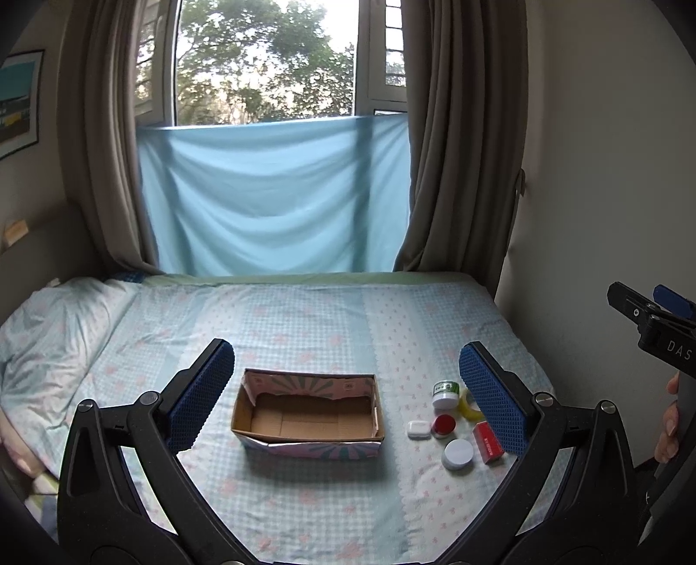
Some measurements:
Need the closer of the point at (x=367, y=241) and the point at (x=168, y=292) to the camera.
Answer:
The point at (x=168, y=292)
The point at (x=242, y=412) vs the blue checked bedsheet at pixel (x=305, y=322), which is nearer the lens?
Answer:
The point at (x=242, y=412)
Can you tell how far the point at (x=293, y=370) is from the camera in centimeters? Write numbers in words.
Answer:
Seventy centimetres
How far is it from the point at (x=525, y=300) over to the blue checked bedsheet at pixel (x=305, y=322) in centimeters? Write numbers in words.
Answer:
Eighty-nine centimetres
